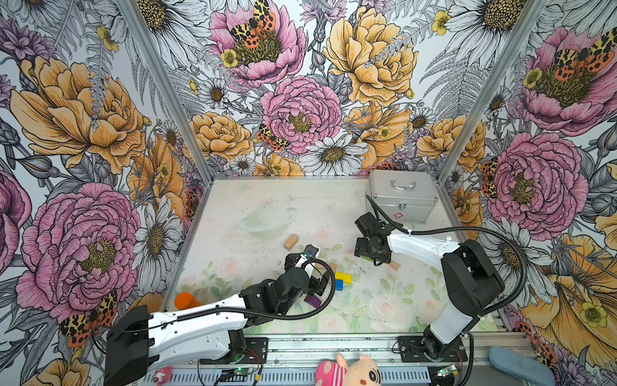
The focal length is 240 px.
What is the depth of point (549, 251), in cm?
70.6
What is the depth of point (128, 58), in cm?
74.2
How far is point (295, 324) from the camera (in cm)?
80.7
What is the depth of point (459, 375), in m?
0.724
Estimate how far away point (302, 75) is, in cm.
89.8
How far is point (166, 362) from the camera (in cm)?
51.8
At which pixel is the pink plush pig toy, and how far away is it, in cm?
(362, 371), 65.0 cm
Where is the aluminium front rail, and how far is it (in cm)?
(291, 359), 74.4 cm
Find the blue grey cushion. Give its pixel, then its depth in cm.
(514, 362), 71.0 cm
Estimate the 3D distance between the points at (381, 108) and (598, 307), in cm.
85.6
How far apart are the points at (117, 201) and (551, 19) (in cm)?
133.9
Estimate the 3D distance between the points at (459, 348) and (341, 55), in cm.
102.7
